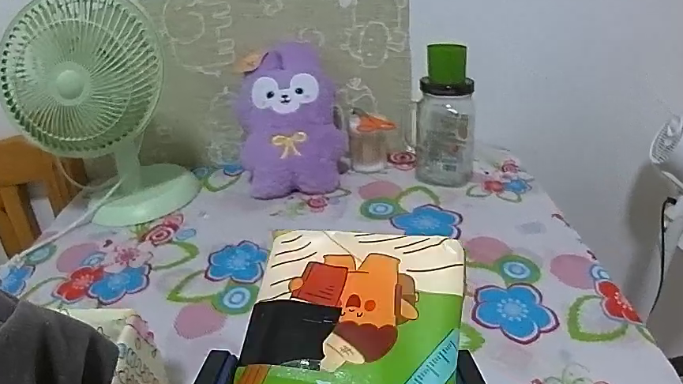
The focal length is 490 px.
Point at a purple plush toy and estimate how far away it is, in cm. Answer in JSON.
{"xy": [292, 149], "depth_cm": 61.8}
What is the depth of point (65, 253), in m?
0.56
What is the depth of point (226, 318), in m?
0.44
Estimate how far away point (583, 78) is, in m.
0.70
